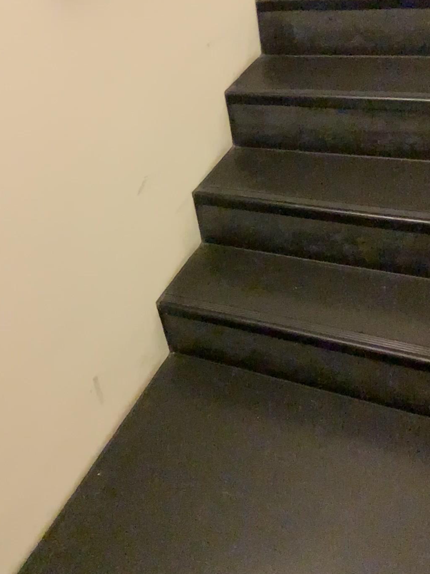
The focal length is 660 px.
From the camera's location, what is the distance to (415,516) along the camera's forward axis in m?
1.34

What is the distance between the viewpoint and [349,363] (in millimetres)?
1533

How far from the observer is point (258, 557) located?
1.33 m

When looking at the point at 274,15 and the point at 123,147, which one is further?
the point at 274,15

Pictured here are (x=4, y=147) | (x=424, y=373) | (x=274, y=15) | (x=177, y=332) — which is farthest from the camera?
(x=274, y=15)

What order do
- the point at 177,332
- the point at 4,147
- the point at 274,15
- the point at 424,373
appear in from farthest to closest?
the point at 274,15 → the point at 177,332 → the point at 424,373 → the point at 4,147

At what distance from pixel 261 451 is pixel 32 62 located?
95 centimetres

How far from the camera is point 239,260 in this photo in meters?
1.78

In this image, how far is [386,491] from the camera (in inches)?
54.8

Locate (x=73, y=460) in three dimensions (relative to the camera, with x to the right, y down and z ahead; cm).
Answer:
(-31, 38, 150)

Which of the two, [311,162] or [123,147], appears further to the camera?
[311,162]

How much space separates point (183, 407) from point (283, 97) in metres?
0.88

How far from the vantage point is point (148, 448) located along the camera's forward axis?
5.19 ft

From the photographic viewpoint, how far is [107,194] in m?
1.45

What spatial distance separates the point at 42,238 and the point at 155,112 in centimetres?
46

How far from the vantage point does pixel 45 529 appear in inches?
56.6

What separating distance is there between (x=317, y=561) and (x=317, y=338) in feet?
1.52

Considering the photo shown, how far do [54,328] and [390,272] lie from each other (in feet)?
2.64

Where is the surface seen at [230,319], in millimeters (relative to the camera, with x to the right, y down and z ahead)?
(37, 79, 1635)

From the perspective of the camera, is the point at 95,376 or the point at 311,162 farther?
the point at 311,162

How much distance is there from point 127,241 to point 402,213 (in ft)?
2.13

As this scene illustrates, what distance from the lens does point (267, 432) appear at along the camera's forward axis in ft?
5.11

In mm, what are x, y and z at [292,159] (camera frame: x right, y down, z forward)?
(218, -355, 1836)
